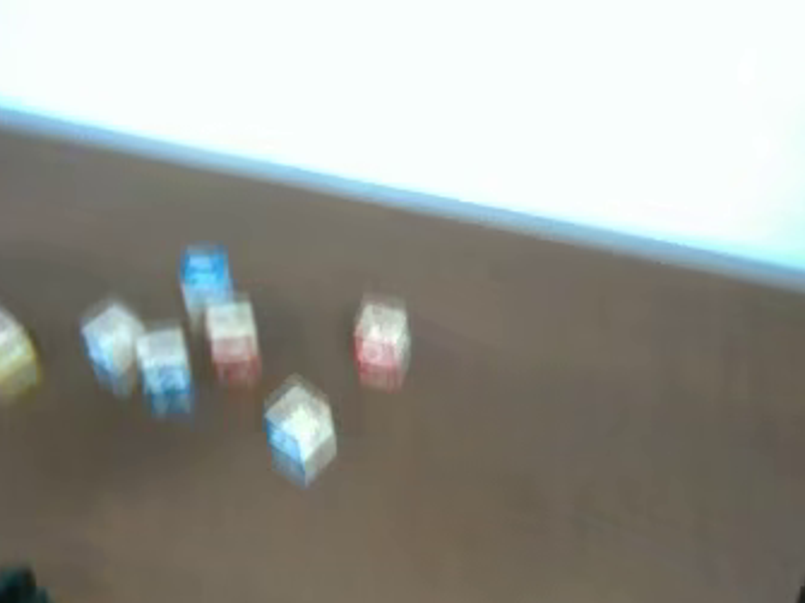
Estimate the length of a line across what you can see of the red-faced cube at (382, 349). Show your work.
Physical span ≈ 6.3 cm
Edge pixels: (382, 299), (382, 387)
Span in the image = 387 − 299 = 88 px
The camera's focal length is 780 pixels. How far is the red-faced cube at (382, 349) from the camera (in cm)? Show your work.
Distance = focal length × physical span / span in the image = 780 × 6.3 / 88 = 55.8 cm
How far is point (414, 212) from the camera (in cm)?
66.8
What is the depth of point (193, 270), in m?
0.566
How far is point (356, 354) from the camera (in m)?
0.564
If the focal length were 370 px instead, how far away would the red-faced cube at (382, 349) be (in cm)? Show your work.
Distance = focal length × physical span / span in the image = 370 × 6.3 / 88 = 26.5 cm
